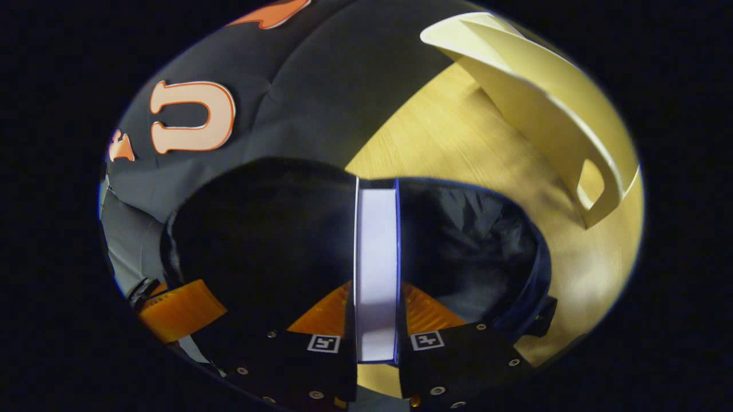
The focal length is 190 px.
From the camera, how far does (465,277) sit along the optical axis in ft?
0.644

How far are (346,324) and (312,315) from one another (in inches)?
0.91

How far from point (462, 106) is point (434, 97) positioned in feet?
0.311

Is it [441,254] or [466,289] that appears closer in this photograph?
[466,289]

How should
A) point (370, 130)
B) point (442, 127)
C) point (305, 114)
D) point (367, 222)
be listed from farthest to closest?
point (370, 130) → point (305, 114) → point (442, 127) → point (367, 222)

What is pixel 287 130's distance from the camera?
0.384m

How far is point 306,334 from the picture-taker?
0.227 ft

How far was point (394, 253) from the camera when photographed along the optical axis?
134 millimetres

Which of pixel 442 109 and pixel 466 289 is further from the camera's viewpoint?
pixel 442 109

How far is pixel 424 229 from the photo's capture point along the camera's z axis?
25.2 cm

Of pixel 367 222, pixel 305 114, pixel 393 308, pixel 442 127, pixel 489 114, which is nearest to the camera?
pixel 393 308

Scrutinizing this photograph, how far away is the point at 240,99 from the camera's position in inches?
9.78

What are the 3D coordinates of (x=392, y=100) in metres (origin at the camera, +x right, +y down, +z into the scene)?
(0.064, -0.316, 0.382)

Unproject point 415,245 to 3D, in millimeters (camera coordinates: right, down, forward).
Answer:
(69, 56, 250)

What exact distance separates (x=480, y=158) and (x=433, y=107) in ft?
0.604

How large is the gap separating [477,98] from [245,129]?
0.509 meters

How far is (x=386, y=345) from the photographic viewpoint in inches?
4.04

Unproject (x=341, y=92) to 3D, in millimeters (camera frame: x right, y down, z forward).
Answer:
(-58, -303, 327)

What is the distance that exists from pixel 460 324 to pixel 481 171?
0.786 feet

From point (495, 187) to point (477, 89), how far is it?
0.233m

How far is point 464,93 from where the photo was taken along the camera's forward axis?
24.9 cm

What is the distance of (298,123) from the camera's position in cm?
38.5

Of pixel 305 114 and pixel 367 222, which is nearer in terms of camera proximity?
pixel 367 222
